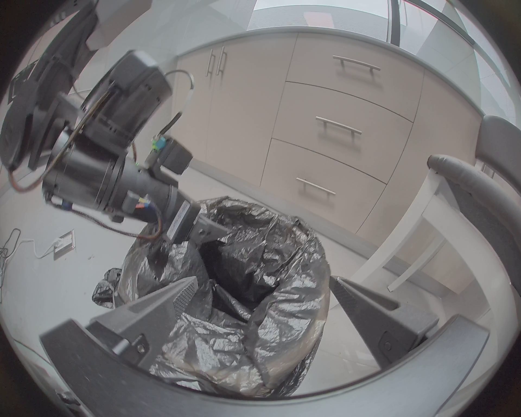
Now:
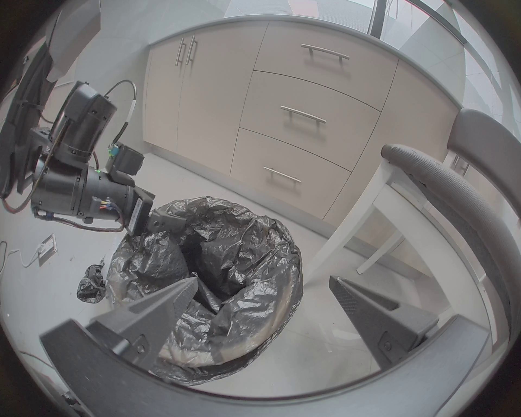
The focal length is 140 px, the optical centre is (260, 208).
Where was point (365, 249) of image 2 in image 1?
[398, 266]
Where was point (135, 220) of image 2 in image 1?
[177, 227]
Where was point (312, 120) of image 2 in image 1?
[347, 131]
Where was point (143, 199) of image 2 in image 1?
[191, 203]
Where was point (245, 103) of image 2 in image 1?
[278, 113]
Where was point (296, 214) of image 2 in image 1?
[327, 228]
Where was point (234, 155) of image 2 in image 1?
[266, 166]
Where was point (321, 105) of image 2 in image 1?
[355, 116]
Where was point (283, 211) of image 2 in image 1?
[314, 224]
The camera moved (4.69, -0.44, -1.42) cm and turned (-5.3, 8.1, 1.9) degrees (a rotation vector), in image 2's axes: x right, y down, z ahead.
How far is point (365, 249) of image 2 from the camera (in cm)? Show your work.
In image 1: (398, 266)
Lens distortion: too large to triangulate
Depth by eye ~ 57.4 cm
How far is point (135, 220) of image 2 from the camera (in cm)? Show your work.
In image 1: (177, 227)
Lens distortion: too large to triangulate
Depth by eye ~ 12.8 cm
